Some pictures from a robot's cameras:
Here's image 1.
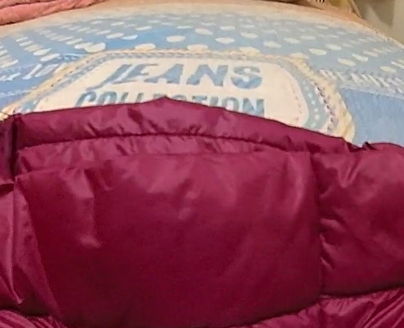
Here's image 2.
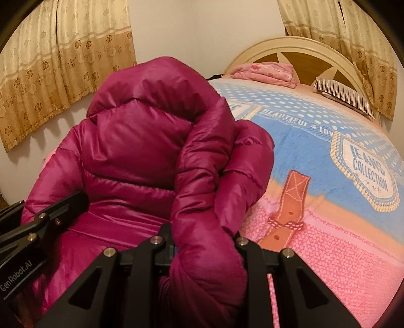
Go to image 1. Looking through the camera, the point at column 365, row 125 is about 11.3 inches away.
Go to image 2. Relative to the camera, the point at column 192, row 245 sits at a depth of 2.6 inches.
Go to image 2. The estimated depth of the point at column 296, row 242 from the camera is 6.0 inches.
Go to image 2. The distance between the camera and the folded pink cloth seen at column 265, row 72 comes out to 37.7 inches.
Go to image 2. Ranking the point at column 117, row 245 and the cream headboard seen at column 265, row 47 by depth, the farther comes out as the cream headboard seen at column 265, row 47.
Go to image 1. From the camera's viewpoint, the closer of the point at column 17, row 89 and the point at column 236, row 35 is the point at column 17, row 89.
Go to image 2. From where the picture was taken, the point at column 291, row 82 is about 35.5 inches away.
